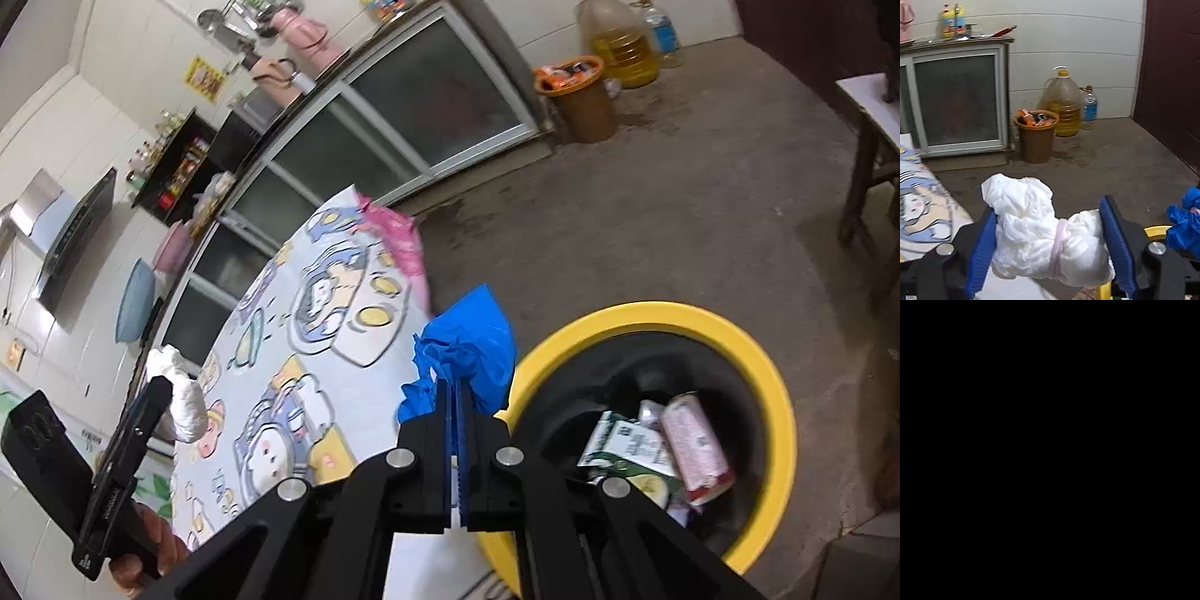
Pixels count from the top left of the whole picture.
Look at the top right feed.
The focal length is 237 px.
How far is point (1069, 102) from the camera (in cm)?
170.3
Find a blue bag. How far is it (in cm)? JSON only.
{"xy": [1189, 225], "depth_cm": 21.5}
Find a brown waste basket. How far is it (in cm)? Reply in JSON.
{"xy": [1036, 136], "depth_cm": 136.8}
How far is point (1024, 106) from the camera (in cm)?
186.4
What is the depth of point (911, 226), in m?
0.326
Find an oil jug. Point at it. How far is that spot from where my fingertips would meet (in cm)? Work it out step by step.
Where the fingertips would meet: pixel (1050, 206), depth ≈ 13.1 cm
Oil jug: pixel (1064, 103), depth ≈ 170.4 cm
Ahead = object depth - fingertip depth = 170.4 - 13.1 = 157.3 cm
Right of the fingertips ≈ 9.8 cm
Down from the fingertips ≈ -34.1 cm
Total distance = √(ahead² + right² + down²) = √(157.3² + 9.8² + (-34.1)²) = 161.3 cm
